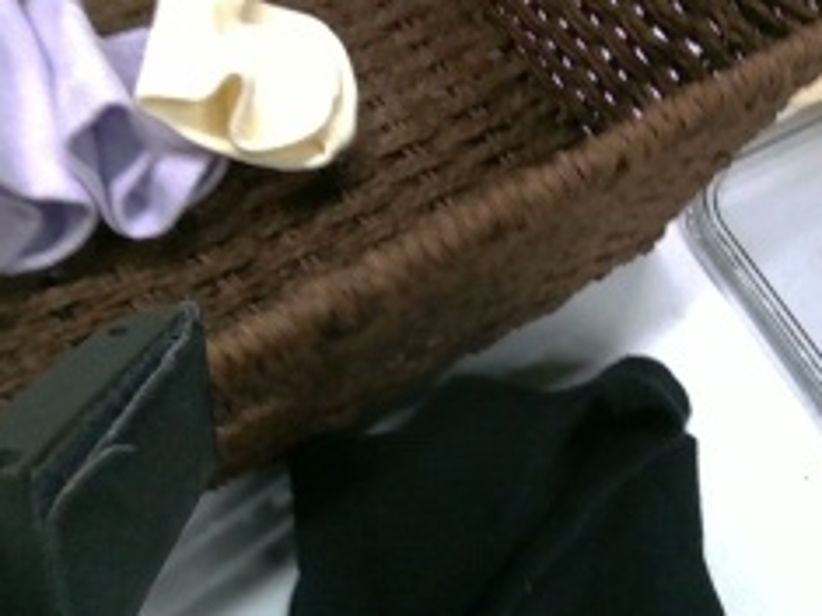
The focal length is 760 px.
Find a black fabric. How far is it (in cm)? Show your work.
Pixel: (498, 526)
Endpoints: (299, 533), (701, 533)
Span in the image = 701 - 299 = 402 px
Real span: about 12.3 cm
Depth = focal length * real span / span in the image = 760 * 12.3 / 402 = 23.3 cm
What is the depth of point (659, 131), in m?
0.152
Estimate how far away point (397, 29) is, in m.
0.297
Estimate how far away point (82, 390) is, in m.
0.073
